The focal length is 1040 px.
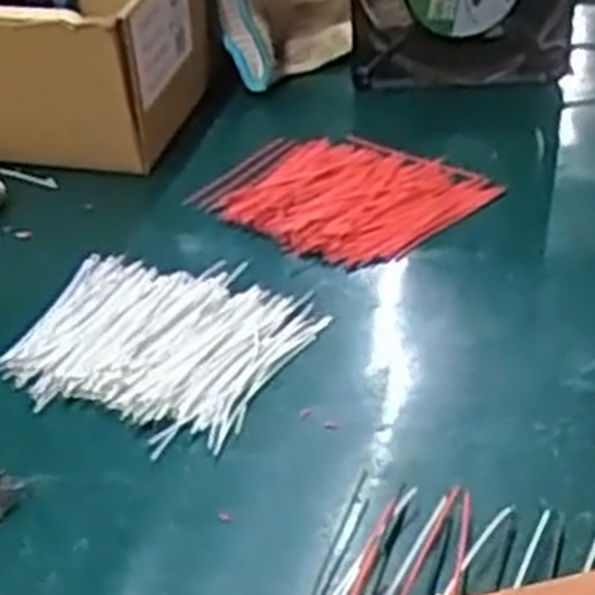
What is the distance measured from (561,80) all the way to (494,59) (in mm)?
39

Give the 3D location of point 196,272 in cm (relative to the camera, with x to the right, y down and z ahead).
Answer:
(-4.6, -1.0, 47.2)

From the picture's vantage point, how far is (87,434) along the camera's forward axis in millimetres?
393

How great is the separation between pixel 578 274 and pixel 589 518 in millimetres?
153

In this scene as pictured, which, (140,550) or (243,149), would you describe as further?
(243,149)

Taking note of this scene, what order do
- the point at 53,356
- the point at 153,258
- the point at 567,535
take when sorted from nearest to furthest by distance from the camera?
the point at 567,535 → the point at 53,356 → the point at 153,258

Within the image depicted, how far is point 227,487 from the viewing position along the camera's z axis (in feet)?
1.194

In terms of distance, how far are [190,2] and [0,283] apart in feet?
0.671

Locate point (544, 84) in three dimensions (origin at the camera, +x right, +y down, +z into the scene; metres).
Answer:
(0.135, -0.114, 0.602)

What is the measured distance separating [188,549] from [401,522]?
72 millimetres

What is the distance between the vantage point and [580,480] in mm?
353

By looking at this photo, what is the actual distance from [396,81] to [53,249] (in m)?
0.227

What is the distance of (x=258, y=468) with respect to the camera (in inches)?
14.59

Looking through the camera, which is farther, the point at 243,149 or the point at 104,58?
the point at 243,149

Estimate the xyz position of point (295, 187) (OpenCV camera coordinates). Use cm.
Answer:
(-0.1, -5.3, 52.3)

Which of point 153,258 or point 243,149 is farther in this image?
point 243,149

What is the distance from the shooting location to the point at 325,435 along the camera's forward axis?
0.385 m

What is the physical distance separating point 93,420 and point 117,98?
0.663ft

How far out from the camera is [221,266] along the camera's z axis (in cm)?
47.0

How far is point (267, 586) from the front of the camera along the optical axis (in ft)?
1.056

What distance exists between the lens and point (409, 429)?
0.380m

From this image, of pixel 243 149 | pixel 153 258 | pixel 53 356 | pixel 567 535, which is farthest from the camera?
pixel 243 149

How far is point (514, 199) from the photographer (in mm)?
521
